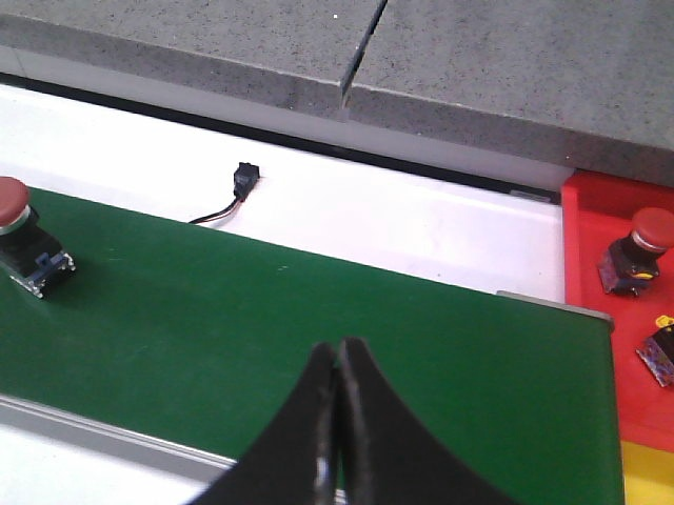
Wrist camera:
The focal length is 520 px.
Query: From the camera, how far is the red button near 634,250 (centimeters)?
Result: Around 40.6 cm
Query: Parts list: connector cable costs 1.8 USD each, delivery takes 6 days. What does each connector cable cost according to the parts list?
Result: Each connector cable costs 1.8 USD.
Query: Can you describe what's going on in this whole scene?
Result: A robot's wrist or hand-held camera looks down at a white work surface with a large flat panel lying on it, and a dark, blurry gripper pokes in from the bottom. Dark parts with rounded caps sit at the left and in a bin on the right, and a short cable with a black connector lies behind the panel. Grey speckled slabs run along the back.
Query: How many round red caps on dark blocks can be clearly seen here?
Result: Two round red caps can be clearly seen.
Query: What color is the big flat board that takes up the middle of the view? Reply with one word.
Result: Green
